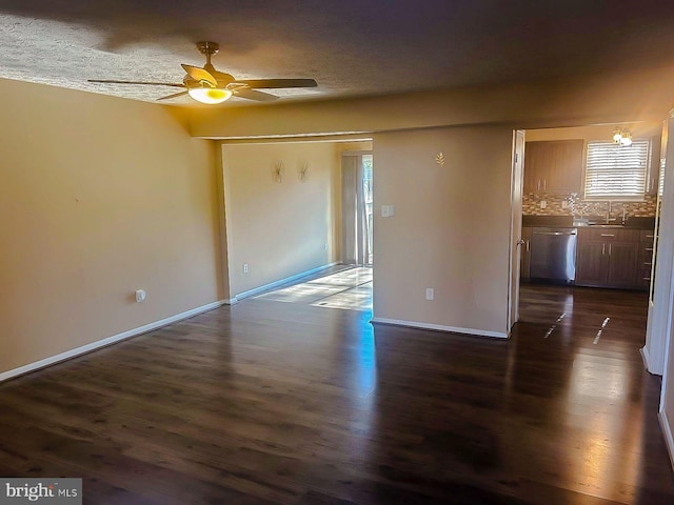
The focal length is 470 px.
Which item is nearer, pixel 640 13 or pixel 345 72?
pixel 640 13

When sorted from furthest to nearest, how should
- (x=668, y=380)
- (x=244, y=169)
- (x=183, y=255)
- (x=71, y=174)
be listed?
(x=244, y=169) → (x=183, y=255) → (x=71, y=174) → (x=668, y=380)

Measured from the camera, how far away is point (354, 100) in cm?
461

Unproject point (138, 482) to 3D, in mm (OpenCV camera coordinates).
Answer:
(-1042, 1208, 2459)

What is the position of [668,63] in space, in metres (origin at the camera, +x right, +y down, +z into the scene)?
(2.32, -1.33, 3.29)

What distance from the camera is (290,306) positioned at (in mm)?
5898

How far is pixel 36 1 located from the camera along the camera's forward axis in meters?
2.06

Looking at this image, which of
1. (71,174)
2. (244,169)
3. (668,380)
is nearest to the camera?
(668,380)

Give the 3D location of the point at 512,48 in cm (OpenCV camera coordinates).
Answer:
(108, -126, 289)

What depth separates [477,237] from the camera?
4543 millimetres

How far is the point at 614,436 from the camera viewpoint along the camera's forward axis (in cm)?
280

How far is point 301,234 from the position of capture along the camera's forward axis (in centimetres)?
778

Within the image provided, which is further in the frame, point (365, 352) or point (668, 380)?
point (365, 352)

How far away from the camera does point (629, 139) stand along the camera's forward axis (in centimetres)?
623

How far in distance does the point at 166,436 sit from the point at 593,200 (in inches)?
256

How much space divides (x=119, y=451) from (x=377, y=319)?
117 inches

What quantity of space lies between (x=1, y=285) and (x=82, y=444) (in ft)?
5.50

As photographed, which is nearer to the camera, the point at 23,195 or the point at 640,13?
the point at 640,13

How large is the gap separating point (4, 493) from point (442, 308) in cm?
374

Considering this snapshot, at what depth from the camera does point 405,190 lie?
4.80 meters

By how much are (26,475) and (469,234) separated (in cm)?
386

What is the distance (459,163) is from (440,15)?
7.67 ft

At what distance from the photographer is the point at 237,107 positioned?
5195 mm
